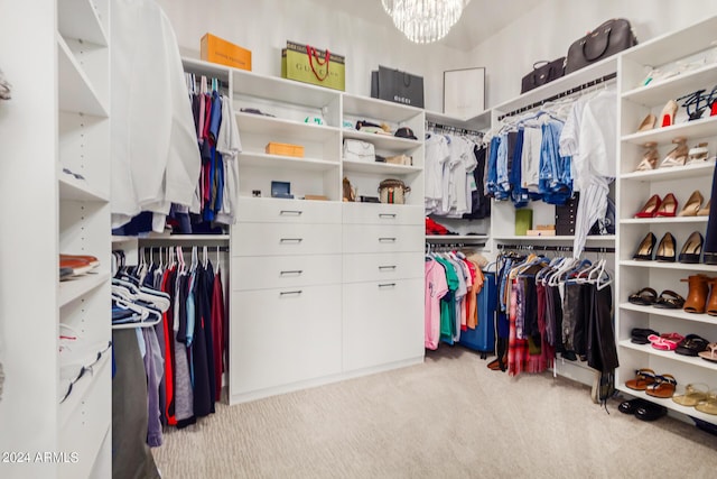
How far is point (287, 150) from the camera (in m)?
2.432
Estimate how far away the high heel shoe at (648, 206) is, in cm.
212.9
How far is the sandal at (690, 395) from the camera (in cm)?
189.1
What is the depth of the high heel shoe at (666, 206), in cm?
207.2
